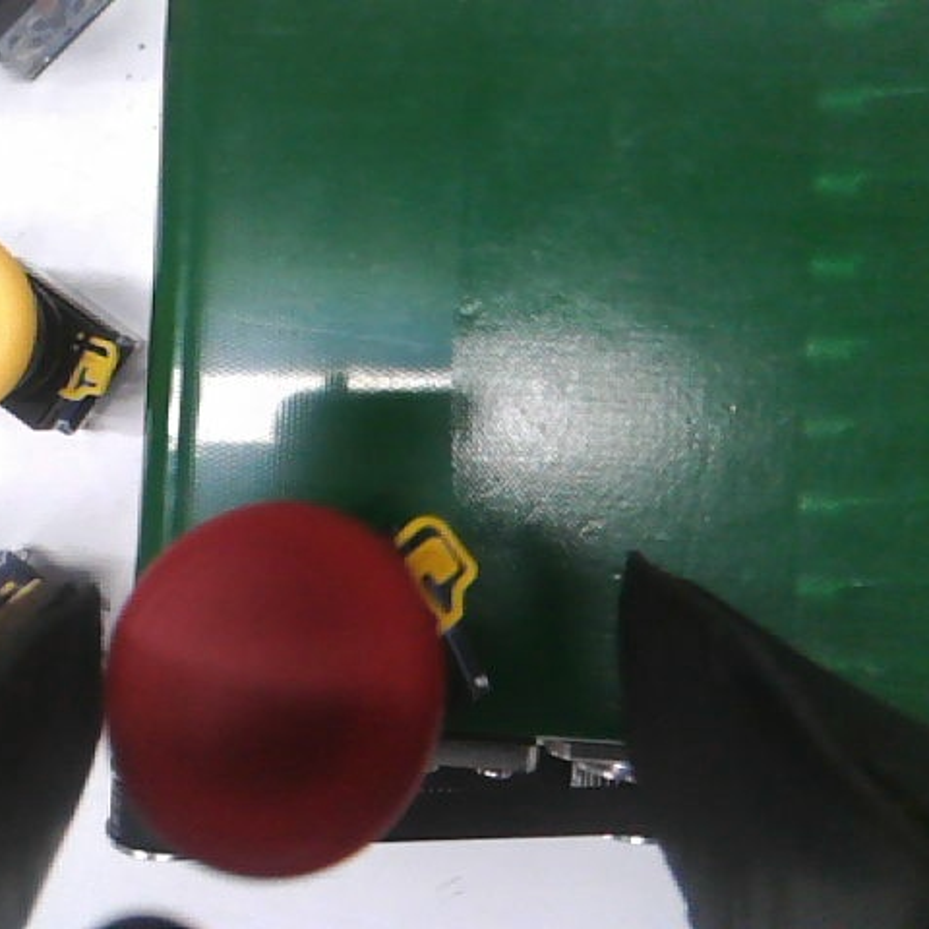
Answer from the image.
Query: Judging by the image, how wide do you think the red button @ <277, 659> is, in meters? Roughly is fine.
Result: 0.04 m.
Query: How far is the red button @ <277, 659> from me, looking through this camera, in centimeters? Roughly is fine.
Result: 11 cm.
